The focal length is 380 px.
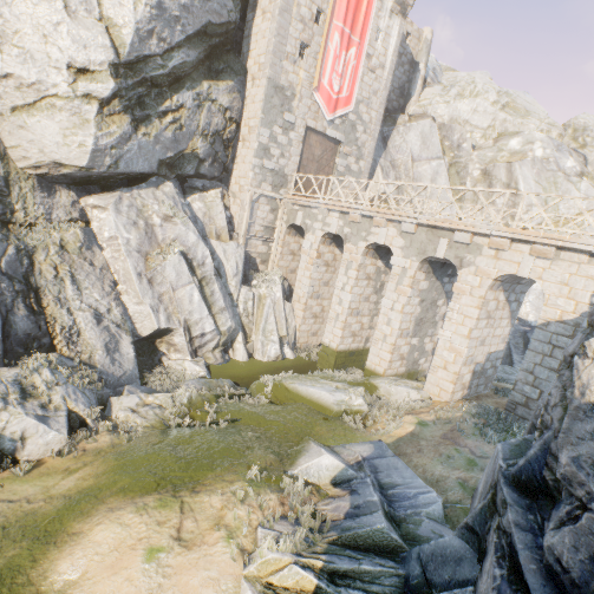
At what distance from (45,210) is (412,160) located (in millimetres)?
24059

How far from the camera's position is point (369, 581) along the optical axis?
6460mm

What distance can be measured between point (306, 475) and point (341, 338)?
33.4 ft

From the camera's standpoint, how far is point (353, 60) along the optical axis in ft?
73.7

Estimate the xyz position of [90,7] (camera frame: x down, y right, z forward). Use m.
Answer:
(-10.33, -7.42, 14.26)

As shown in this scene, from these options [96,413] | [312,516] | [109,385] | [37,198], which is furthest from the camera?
[37,198]

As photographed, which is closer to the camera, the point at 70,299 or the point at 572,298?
the point at 572,298

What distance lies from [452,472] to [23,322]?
1374cm

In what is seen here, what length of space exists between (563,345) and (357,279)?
8810mm

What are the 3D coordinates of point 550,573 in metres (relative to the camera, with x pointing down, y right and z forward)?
(2.97, 2.72, 3.86)

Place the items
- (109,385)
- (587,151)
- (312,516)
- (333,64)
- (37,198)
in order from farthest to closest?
1. (587,151)
2. (333,64)
3. (37,198)
4. (109,385)
5. (312,516)

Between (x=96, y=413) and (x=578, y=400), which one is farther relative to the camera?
(x=96, y=413)

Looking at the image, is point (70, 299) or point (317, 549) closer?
point (317, 549)

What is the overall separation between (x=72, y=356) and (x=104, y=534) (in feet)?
25.7

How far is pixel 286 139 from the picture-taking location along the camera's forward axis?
21.3 meters

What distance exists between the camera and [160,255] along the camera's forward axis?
647 inches

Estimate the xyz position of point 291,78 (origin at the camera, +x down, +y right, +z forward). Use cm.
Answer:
(-1132, -31, 2046)

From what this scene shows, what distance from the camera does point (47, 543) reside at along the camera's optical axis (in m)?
7.03

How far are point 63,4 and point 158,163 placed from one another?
5.88 meters

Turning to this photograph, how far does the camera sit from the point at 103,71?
47.7 ft

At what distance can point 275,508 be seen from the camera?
7947 mm

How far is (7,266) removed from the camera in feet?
41.2

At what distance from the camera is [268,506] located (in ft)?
26.0
